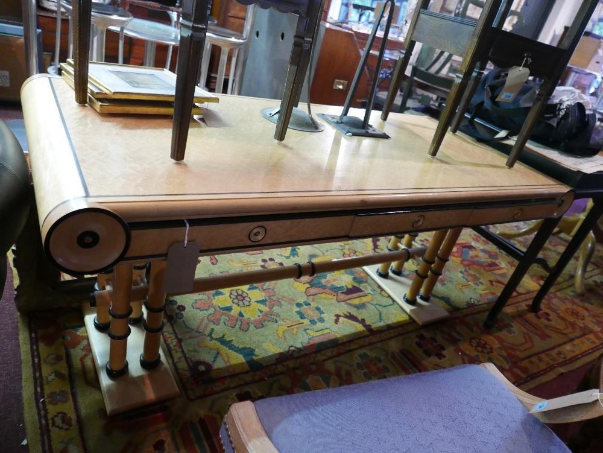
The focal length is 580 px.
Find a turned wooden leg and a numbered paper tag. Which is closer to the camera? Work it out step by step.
Turned wooden leg: pixel (120, 320), depth ≈ 124.7 cm
Numbered paper tag: pixel (181, 267), depth ≈ 102.3 cm
Depths: 102.3 < 124.7
Answer: numbered paper tag
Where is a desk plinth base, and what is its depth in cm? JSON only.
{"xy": [135, 376], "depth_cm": 137.6}
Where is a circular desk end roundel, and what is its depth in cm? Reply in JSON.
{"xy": [84, 237], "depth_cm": 89.6}
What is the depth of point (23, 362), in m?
1.375
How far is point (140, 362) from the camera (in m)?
1.405
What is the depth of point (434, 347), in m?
1.802
